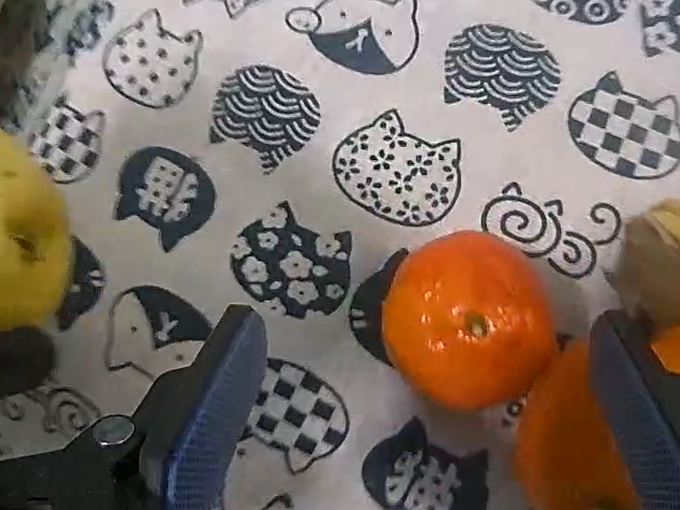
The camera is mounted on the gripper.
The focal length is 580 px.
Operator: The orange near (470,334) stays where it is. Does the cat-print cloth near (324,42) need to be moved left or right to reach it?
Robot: right
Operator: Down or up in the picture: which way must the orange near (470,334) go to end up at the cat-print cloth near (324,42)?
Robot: up
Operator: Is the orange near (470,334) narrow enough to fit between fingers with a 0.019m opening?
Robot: no
